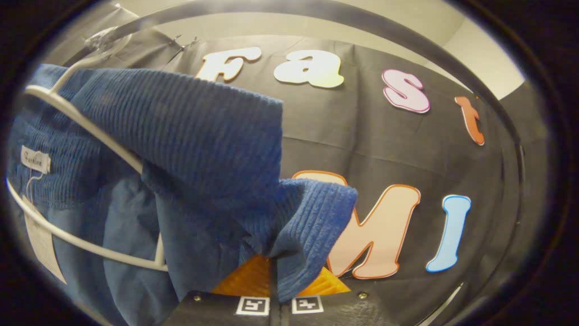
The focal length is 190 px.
I want to know how far the spot at pixel <197, 44> is from the camera. Tell me briefly.
The camera is 28.3 inches from the spot at pixel <197, 44>.
From the camera's point of view, how much farther is the spot at pixel <381, 75> than the spot at pixel <348, 227>? Tell me briefly.
That's about 7.3 inches.
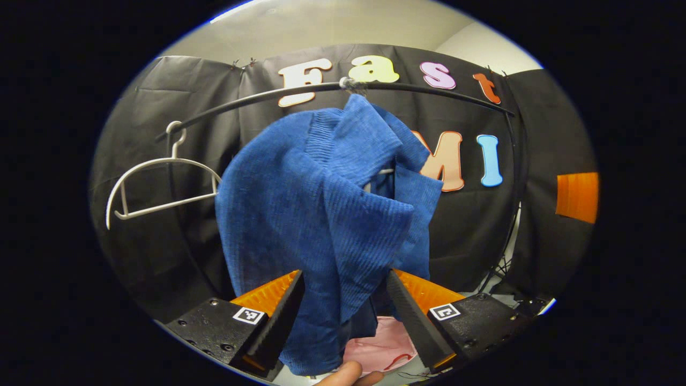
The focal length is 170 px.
I want to know how far the spot at pixel <221, 215> is from the camera. Tell me briefly.
The camera is 4.1 inches from the spot at pixel <221, 215>.
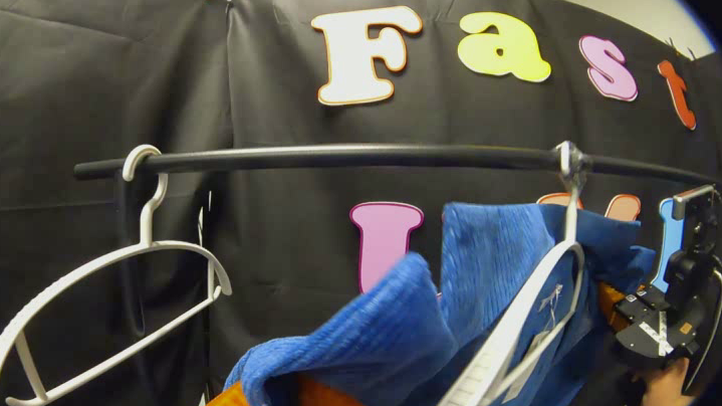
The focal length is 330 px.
I want to know how far the spot at pixel <407, 64> is from the camera. Tell me briefly.
The camera is 28.3 inches from the spot at pixel <407, 64>.
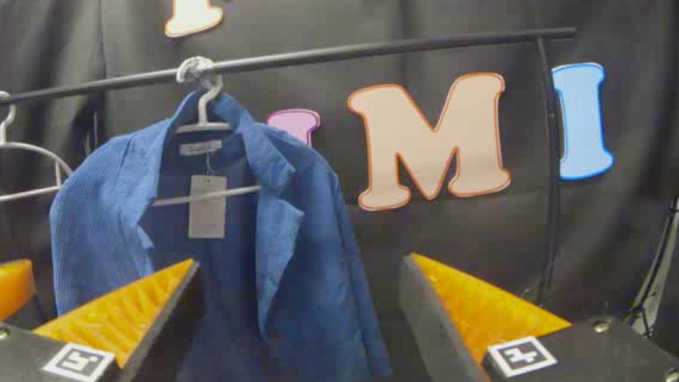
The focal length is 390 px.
I want to know how far the spot at pixel <514, 257> is from the camera. Tell me briefly.
The camera is 33.3 inches from the spot at pixel <514, 257>.
